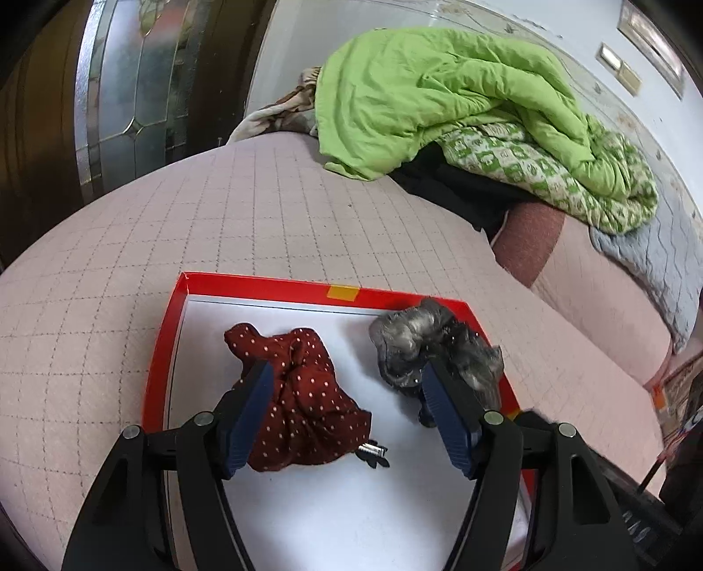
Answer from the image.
Point to a patterned quilt. If something is missing from the image, reply "skip".
=> <549, 171>
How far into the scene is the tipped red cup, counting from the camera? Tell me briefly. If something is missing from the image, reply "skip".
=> skip
Point to the green duvet, then give the depth in cm. If something is missing from the image, reply "skip".
=> <438, 96>, 36.6 cm
Give a pixel on the red-rimmed tray, and its distance along the optical axis in cm. If something is missing from the image, reply "skip".
=> <272, 284>, 19.5 cm
Estimate the distance between the camera and the dark red polka-dot scrunchie. Tell me briefly. If something is missing from the image, reply "skip".
=> The dark red polka-dot scrunchie sits about 13.2 cm away.
